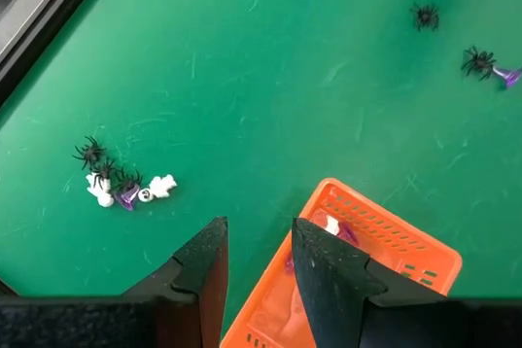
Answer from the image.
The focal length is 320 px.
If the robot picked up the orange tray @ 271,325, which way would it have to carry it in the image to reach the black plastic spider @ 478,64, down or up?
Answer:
Up.
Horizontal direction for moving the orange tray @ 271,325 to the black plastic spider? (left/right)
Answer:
Right.
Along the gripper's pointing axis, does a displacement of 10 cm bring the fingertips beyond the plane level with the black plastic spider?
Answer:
No.
